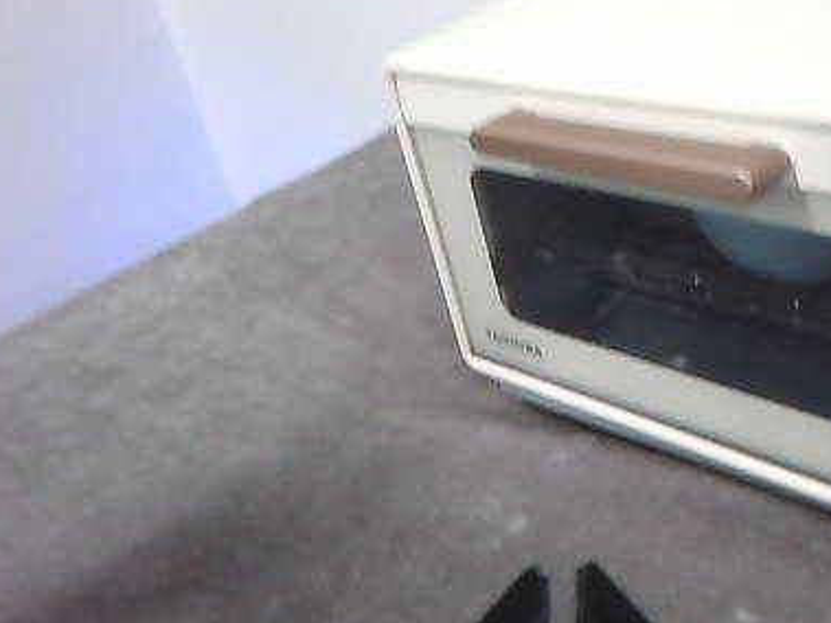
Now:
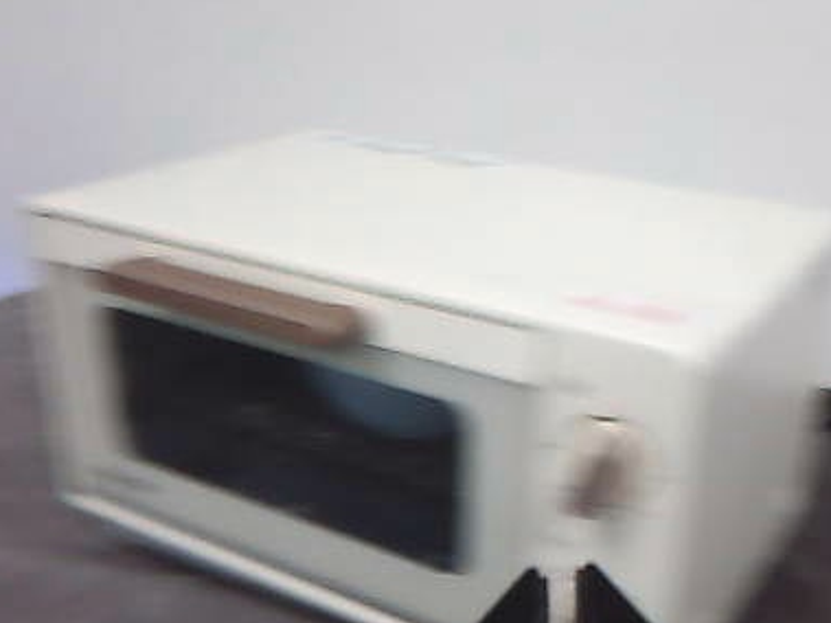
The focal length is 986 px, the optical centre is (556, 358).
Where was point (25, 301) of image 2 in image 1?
[361, 159]
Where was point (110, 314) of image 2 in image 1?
[482, 176]
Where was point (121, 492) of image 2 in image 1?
[507, 354]
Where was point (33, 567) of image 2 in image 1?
[437, 429]
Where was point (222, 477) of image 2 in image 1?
[612, 337]
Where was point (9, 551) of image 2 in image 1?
[412, 415]
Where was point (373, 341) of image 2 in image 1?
[795, 184]
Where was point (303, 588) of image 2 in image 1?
[710, 448]
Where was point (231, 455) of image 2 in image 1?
[620, 315]
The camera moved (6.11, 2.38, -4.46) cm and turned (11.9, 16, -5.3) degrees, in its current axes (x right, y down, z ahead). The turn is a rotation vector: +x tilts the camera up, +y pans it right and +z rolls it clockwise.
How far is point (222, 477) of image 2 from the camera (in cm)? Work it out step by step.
Match in image 1: (612, 337)
Lens distortion: small
With the camera's turn undone = (612, 337) rotated by (-11.9, -16, 5.3) degrees = (323, 539)
Parallax in x = 323 - 222 = 101 px
Pixels from centre = 323 - 556 = -233 px
Depth = (focal length * move right - pixels from centre * move ahead) / parallax = (986 * 6.11 - (-233) * (-4.46)) / 101 = (6024.46 - 1039.18) / 101 = 4985.28 / 101 = 49.4 cm
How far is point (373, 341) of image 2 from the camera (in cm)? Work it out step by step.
Match in image 1: (795, 184)
Lens distortion: small
With the camera's turn undone = (795, 184) rotated by (-11.9, -16, 5.3) degrees = (518, 403)
Parallax in x = 518 - 373 = 145 px
Pixels from centre = 518 - 556 = -38 px
Depth = (focal length * move right - pixels from centre * move ahead) / parallax = (986 * 6.11 - (-38) * (-4.46)) / 145 = (6024.46 - 169.48) / 145 = 5854.98 / 145 = 40.4 cm
